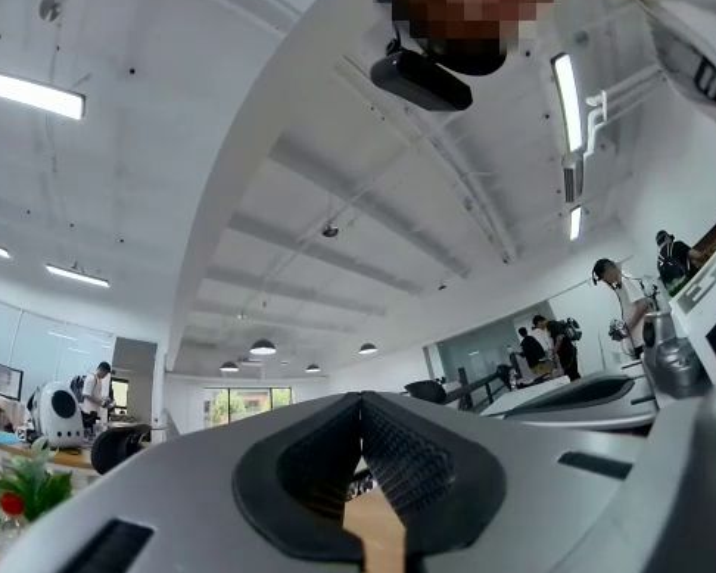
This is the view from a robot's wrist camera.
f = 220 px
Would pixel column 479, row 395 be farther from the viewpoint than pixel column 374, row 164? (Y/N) Y
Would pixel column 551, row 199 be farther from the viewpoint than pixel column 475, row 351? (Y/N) N
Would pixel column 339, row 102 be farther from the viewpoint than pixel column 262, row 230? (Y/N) N
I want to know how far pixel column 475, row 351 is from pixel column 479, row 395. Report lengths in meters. 1.11 meters
